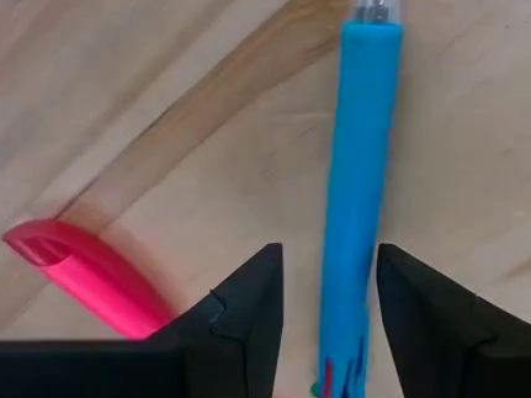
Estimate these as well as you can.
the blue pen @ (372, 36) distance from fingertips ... 59 mm
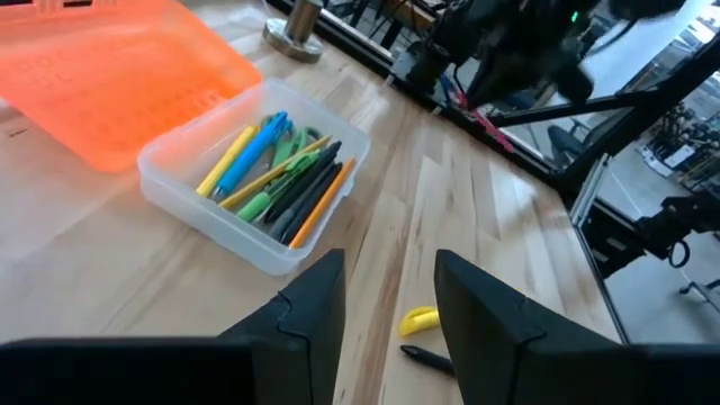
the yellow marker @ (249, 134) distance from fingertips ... 278 mm
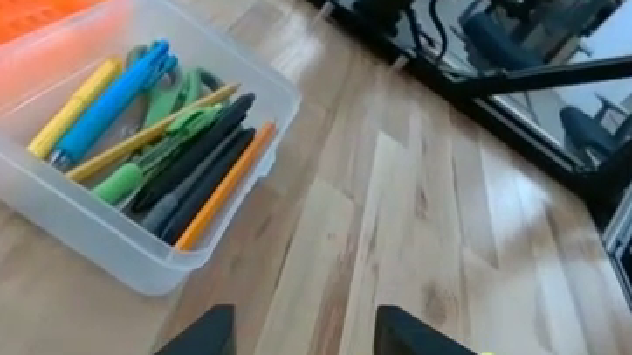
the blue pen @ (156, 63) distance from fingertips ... 278 mm
